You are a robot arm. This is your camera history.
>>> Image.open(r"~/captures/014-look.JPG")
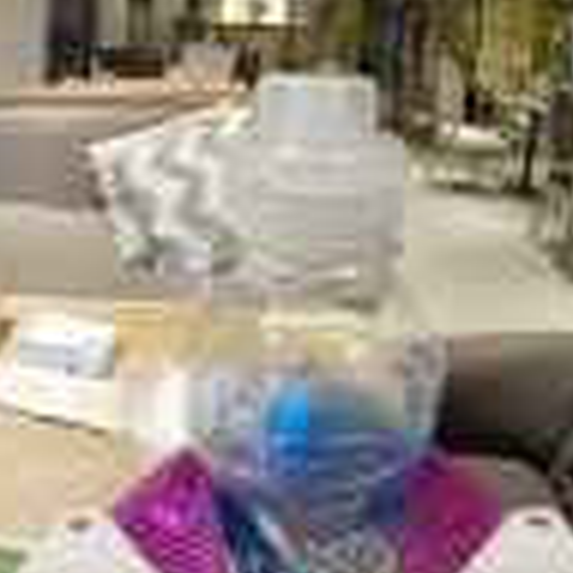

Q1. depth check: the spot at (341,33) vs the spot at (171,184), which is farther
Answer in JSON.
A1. {"result": "spot at (341,33)"}

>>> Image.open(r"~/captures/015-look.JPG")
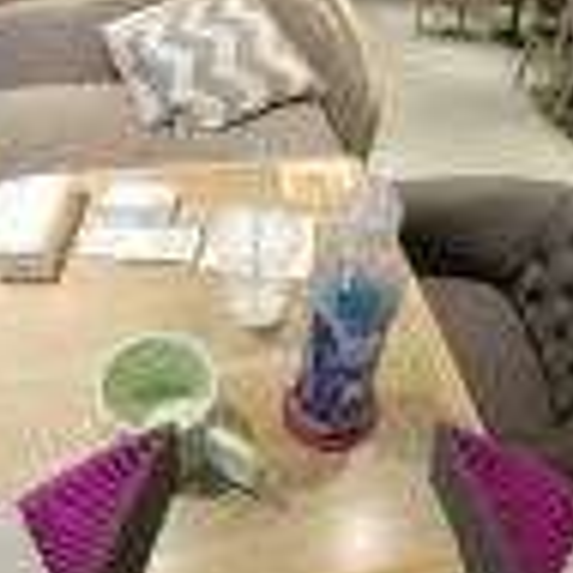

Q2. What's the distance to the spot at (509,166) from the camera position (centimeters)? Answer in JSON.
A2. {"result_cm": 220}

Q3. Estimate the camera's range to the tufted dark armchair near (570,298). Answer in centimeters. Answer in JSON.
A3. {"result_cm": 82}

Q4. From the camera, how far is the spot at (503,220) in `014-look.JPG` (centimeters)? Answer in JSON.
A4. {"result_cm": 327}

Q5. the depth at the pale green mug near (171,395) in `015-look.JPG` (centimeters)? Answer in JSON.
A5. {"result_cm": 47}

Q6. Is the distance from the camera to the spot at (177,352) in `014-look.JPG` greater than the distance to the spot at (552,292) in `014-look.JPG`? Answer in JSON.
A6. {"result": false}

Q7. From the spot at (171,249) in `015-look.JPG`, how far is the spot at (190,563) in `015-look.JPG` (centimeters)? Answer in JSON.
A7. {"result_cm": 38}

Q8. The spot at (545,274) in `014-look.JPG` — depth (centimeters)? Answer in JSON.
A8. {"result_cm": 250}

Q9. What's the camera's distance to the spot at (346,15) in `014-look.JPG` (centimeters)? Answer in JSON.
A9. {"result_cm": 557}

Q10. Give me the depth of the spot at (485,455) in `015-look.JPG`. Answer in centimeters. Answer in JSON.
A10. {"result_cm": 13}

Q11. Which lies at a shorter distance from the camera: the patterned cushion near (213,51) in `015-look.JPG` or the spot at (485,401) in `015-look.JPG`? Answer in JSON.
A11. {"result": "spot at (485,401) in `015-look.JPG`"}

